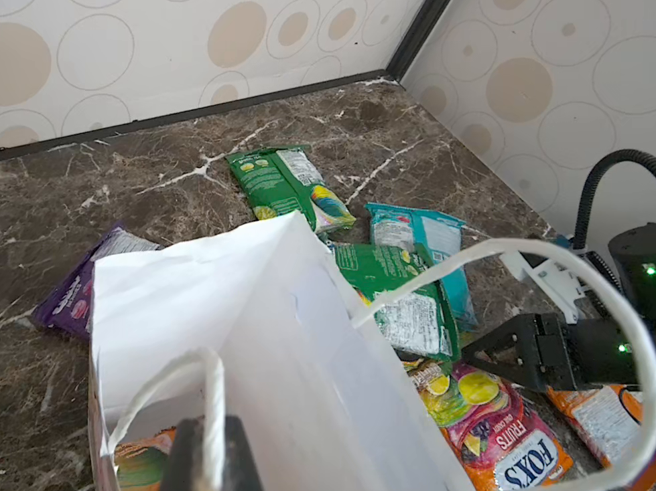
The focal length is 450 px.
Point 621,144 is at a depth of eighty-one centimetres.
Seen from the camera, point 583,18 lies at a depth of seventy-eight centimetres.
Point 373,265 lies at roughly fifty-seven centimetres from the camera.
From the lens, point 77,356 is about forty centimetres away.
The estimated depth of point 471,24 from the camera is eighty-eight centimetres.
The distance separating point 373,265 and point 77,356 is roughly thirty-four centimetres.
